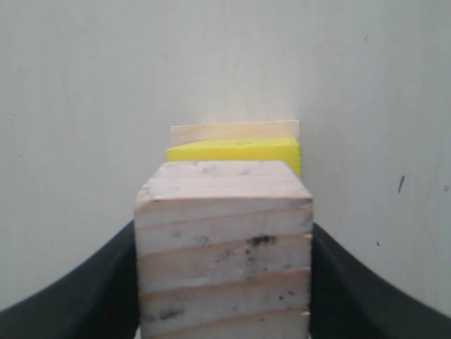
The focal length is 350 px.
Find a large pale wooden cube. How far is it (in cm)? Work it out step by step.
Position in the image: (223, 232)
Opposite edges: (137, 250), (310, 250)
Size in the image = 310 - 137 = 173 px
True size ≈ 4.7 cm
Depth = focal length × true size / size in the image = 350 × 4.7 / 173 = 9.5 cm
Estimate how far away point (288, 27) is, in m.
0.277
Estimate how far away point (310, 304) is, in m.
0.092
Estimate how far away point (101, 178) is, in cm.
31.4
